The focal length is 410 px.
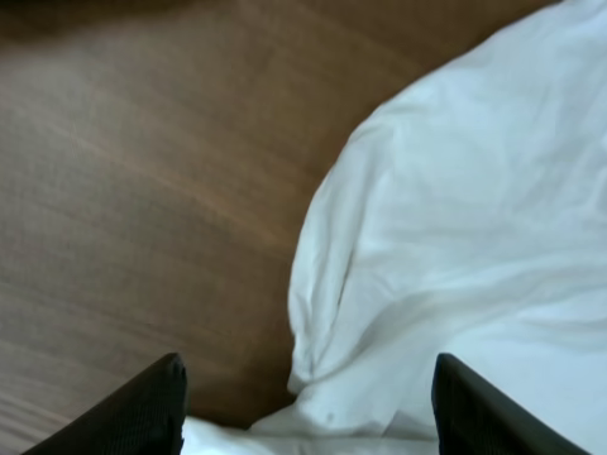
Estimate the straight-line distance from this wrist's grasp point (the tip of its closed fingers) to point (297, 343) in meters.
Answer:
0.140

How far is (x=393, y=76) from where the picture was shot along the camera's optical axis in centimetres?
24.6

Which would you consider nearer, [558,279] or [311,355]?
[311,355]

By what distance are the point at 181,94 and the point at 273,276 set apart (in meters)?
0.111

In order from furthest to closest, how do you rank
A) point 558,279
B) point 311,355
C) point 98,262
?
point 558,279 > point 311,355 > point 98,262

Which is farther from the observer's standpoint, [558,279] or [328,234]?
[558,279]

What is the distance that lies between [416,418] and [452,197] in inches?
5.41

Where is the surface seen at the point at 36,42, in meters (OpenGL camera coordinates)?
(-0.134, 0.093, -0.207)

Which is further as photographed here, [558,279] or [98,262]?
[558,279]

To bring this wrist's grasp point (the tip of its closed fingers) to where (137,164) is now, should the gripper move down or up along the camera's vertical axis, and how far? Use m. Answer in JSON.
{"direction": "up", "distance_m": 0.067}

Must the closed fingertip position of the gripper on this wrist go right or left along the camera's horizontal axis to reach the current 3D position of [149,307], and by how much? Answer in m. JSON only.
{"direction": "left", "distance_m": 0.082}

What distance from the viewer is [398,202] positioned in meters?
0.245

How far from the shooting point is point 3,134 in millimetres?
204

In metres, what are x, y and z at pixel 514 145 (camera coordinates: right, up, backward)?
(0.136, 0.052, -0.260)

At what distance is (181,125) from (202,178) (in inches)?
1.20

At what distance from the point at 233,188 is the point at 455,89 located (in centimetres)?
15.0

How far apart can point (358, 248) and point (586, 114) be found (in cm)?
18.5

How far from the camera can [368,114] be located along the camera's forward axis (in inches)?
9.56

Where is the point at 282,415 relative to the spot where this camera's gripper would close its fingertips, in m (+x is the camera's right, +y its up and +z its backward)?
(-0.012, -0.067, -0.124)

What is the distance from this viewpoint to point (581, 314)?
0.891ft

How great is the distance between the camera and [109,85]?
0.214 meters

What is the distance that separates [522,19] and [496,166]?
98 mm

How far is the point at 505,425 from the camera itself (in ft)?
0.202

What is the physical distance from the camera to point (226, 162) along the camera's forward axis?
0.742ft

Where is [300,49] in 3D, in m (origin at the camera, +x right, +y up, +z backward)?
(-0.002, 0.102, -0.234)

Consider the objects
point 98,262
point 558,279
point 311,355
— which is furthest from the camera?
point 558,279

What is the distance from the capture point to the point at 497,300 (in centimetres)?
25.8
